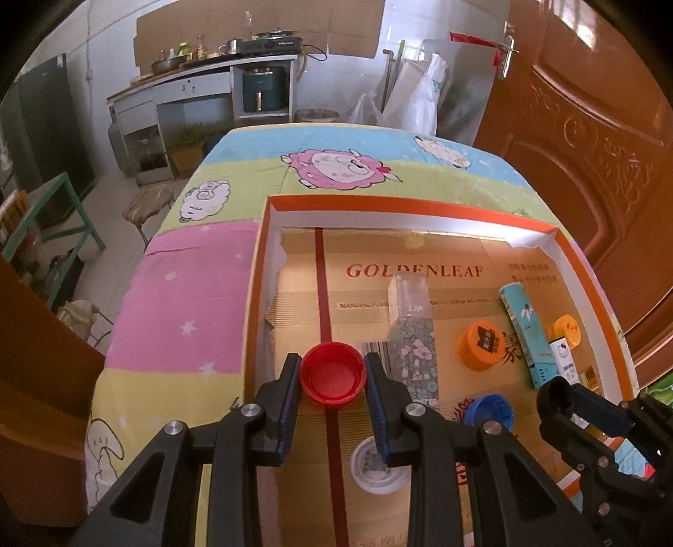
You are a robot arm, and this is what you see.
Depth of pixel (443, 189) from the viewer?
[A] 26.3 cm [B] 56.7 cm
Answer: A
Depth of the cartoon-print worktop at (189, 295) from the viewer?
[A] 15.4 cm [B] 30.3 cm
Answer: A
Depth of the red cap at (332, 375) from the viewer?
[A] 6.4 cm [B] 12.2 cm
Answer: B
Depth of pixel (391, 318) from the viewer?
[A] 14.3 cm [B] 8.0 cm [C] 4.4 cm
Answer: A
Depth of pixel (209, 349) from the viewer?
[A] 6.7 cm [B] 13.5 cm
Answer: B
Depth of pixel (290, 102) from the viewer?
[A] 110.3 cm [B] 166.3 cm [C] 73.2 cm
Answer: A
